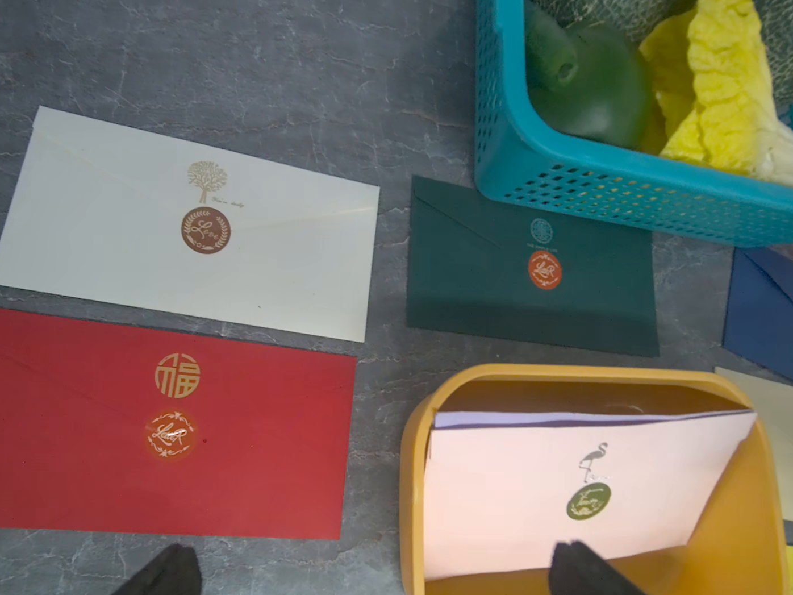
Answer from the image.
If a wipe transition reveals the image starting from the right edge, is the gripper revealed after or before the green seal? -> After.
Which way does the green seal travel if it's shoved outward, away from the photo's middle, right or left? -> Right.
